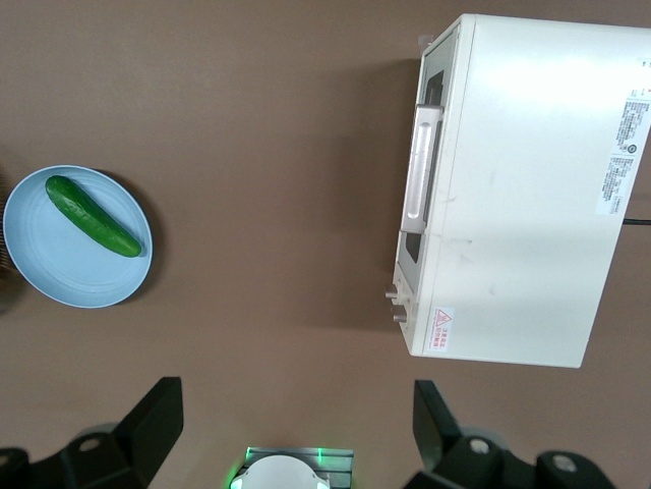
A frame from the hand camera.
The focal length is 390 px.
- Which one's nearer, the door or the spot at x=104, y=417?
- the door
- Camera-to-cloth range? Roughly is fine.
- not in view
